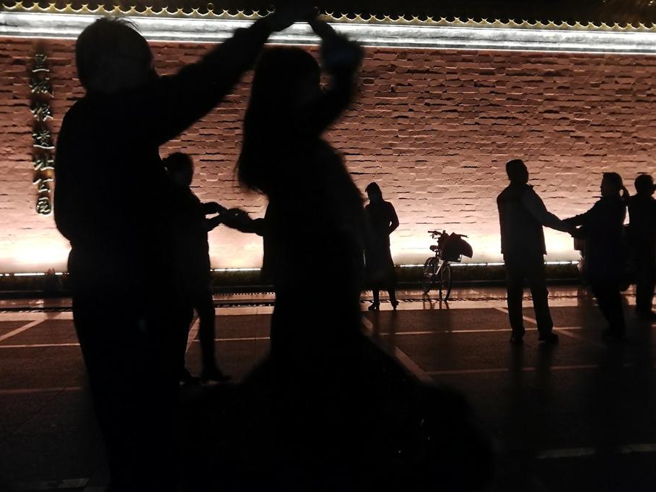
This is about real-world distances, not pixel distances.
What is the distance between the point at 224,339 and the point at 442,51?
9.19 m

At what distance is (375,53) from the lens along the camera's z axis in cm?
1564

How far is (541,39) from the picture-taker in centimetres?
1585

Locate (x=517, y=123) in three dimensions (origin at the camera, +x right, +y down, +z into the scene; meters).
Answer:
(3.97, -2.57, 16.02)

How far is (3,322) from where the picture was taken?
11.1m

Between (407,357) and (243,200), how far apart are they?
8436 mm

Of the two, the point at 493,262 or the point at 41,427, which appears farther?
the point at 493,262

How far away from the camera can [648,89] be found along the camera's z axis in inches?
638

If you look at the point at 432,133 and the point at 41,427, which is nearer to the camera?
the point at 41,427

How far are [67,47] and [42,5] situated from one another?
855 millimetres

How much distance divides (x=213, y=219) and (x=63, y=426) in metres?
2.32

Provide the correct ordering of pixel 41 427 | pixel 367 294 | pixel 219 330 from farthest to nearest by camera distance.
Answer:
pixel 367 294 > pixel 219 330 > pixel 41 427

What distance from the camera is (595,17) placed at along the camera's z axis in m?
16.2

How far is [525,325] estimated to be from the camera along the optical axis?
971cm

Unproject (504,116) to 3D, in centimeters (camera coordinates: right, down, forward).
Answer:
(370, -271, 1597)

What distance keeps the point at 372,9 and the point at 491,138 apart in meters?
3.65

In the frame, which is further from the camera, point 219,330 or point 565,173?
point 565,173

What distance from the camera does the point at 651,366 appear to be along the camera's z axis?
6.85 metres

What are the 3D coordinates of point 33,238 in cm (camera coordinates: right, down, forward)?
(-570, -14, 1520)

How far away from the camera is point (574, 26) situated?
52.2ft

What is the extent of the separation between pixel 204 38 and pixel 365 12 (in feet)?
10.9

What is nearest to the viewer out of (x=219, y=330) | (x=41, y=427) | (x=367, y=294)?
(x=41, y=427)

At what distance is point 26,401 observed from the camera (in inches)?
241
